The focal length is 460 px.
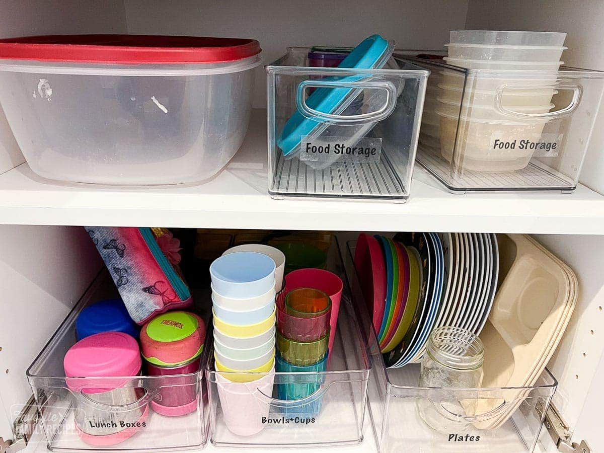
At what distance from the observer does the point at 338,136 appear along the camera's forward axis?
1.86 ft

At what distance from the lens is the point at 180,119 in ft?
1.79

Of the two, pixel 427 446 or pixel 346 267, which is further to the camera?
pixel 346 267

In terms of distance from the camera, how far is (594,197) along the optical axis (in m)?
0.60

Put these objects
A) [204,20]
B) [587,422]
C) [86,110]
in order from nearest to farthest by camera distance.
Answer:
1. [86,110]
2. [587,422]
3. [204,20]

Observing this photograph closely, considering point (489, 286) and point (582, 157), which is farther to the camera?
point (489, 286)

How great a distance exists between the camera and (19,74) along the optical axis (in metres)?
0.52

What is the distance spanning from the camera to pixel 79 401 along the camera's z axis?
2.15 ft

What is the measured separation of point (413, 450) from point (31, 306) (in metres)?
0.60

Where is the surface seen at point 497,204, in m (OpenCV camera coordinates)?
(0.24, -0.03, 0.58)

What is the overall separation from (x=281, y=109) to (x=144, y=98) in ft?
0.52

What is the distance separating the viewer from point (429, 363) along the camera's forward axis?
2.37 feet

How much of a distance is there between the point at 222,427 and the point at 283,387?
0.12 meters

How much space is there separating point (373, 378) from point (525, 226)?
392mm

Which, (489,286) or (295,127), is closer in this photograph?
(295,127)

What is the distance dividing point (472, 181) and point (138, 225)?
0.43 meters

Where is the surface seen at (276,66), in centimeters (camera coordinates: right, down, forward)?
(-3, -18, 53)

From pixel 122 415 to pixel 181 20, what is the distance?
78cm

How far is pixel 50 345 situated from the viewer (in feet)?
2.29

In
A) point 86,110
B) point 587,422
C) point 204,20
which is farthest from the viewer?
point 204,20

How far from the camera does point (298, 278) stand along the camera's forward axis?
81cm

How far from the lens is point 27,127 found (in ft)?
1.83

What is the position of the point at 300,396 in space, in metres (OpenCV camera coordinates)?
(0.00, 0.25, 0.69)
